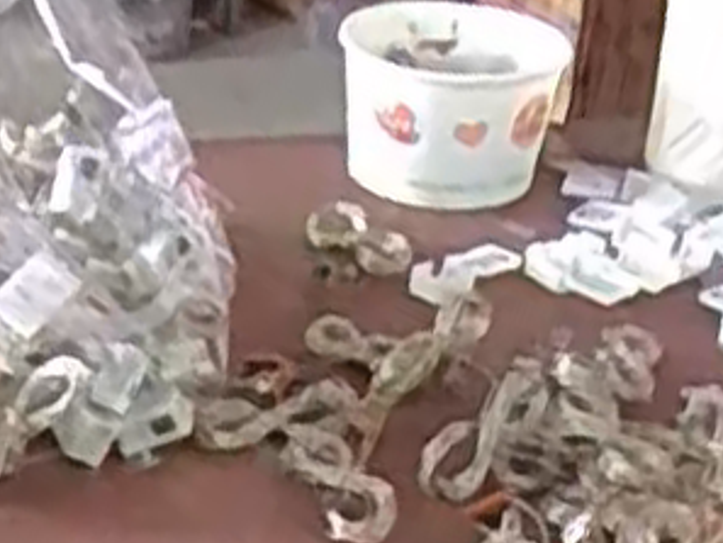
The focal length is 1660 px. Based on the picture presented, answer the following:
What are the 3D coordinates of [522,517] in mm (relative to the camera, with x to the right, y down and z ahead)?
(53, 82, 552)

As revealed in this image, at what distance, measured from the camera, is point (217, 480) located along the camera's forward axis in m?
0.58

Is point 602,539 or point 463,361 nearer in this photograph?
point 602,539

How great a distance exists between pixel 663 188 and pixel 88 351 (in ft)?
1.17

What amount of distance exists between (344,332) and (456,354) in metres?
0.05

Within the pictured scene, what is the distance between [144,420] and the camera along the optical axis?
1.924ft

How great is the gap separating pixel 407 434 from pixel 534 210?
213 millimetres

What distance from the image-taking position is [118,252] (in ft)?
1.96

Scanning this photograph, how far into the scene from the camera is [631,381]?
66.9 centimetres

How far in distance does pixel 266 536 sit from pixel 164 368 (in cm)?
7.7

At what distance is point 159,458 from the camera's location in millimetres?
588

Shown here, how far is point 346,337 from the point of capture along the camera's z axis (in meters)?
0.67

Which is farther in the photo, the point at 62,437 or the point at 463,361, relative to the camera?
the point at 463,361

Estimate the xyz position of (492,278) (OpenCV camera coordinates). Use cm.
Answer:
(5.8, 0.3, 73.8)

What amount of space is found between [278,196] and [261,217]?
1.4cm

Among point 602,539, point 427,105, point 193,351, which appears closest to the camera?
point 602,539

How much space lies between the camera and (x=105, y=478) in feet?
1.90

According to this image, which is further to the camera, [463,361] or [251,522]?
[463,361]

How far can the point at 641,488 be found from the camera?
0.56 metres

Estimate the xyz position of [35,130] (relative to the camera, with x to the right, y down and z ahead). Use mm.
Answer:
(-138, -60, 697)

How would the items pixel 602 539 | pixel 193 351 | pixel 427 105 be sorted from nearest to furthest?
pixel 602 539, pixel 193 351, pixel 427 105

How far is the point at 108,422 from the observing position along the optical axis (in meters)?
0.58

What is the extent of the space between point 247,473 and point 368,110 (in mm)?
275
